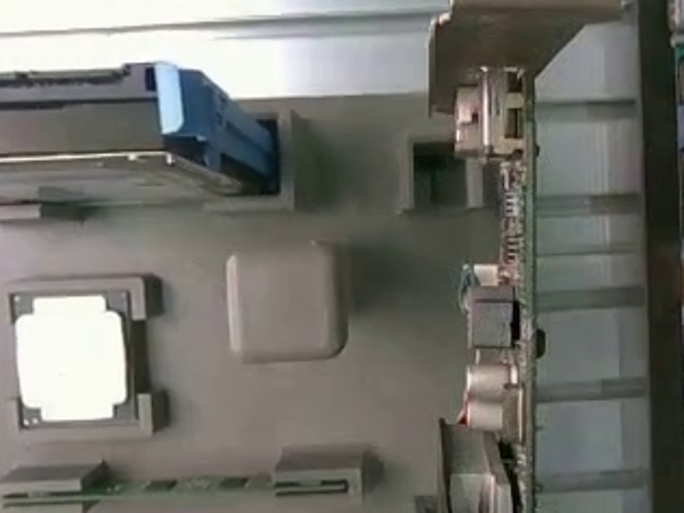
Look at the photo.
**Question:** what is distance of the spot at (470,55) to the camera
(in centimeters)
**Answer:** 13.4 cm

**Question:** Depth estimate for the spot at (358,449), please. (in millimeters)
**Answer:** 360 mm

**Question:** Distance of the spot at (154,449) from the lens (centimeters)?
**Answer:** 36.3 cm

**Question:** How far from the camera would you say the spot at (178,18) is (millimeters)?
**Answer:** 370 mm

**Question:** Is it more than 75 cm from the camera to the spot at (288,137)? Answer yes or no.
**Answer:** no

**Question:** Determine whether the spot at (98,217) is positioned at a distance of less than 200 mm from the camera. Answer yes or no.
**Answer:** no

